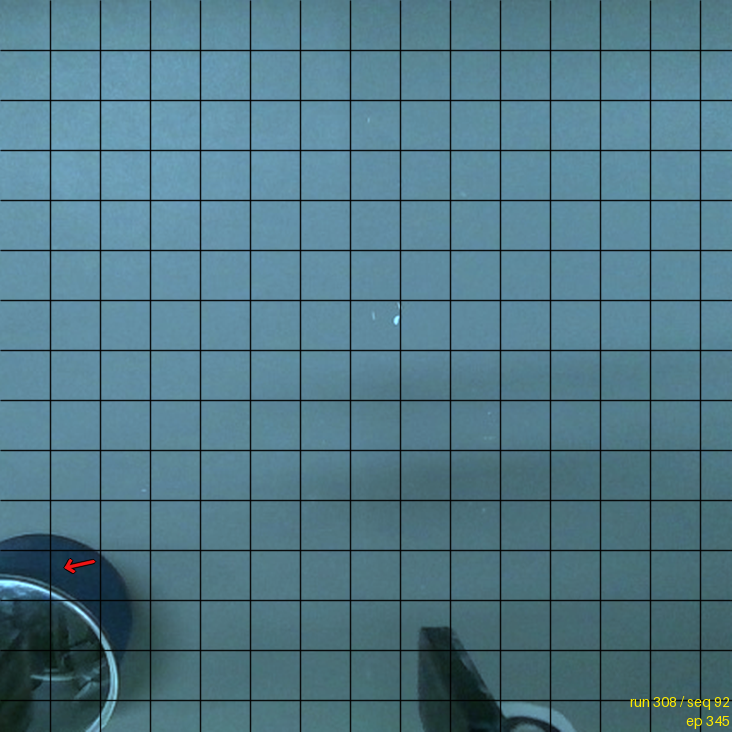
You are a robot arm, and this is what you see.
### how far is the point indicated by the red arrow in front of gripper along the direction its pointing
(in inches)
15.0 in

